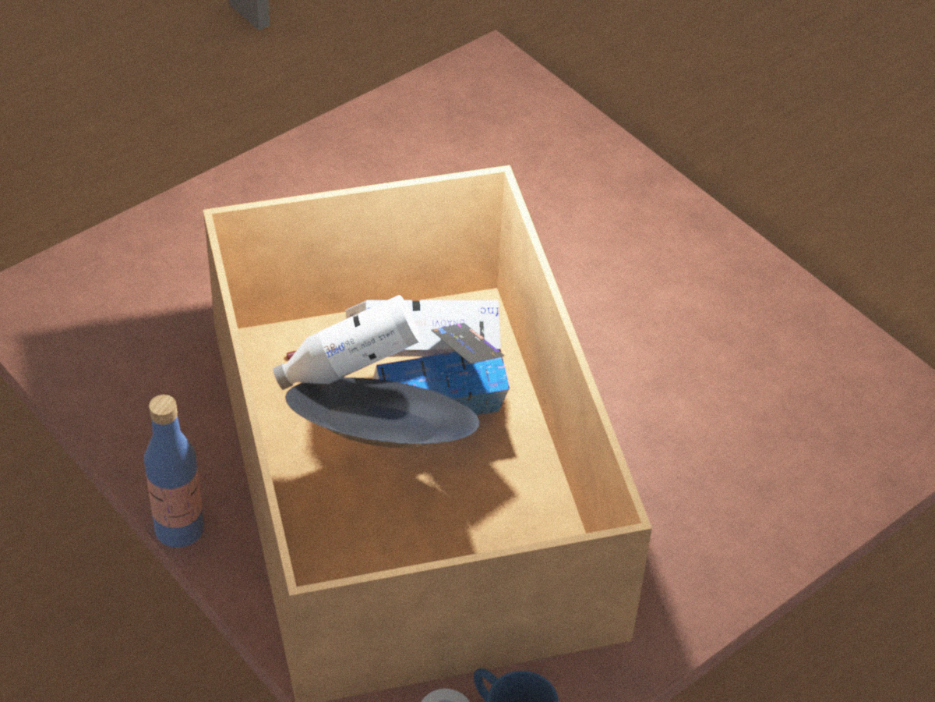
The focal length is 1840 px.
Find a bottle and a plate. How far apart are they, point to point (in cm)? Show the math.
Bottle: at (172, 478), depth ≈ 213.1 cm
Plate: at (382, 412), depth ≈ 222.1 cm
Offset in the image plane ≈ 25.1 cm
Depth offset = 222.1 − 213.1 = 9.0 cm
Total distance = √(offset in the image plane² + depth offset²) = √(25.1² + 9.0²) = 26.7 cm
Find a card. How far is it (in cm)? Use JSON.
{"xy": [467, 342], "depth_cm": 225.7}
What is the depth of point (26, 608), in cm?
307.1
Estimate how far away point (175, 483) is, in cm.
213.9
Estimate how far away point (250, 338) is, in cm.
246.0
